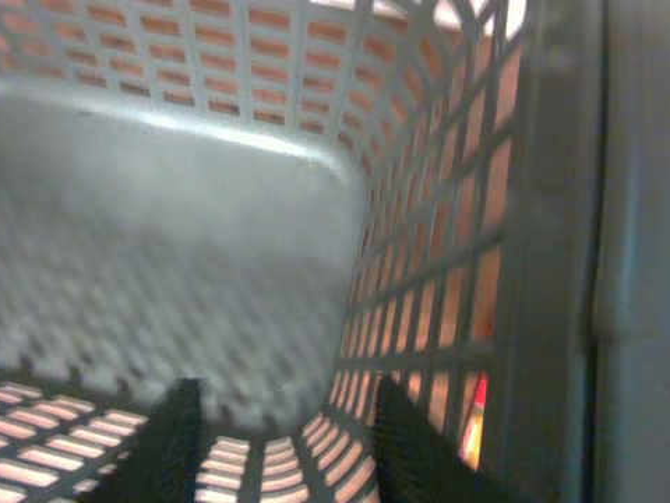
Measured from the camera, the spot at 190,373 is 309 millimeters away.
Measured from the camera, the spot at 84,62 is 319 millimeters away.
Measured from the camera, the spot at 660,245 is 93 millimeters away.
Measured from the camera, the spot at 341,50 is 269 millimeters away.
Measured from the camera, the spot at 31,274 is 316 millimeters away.
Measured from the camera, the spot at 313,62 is 282 millimeters away.
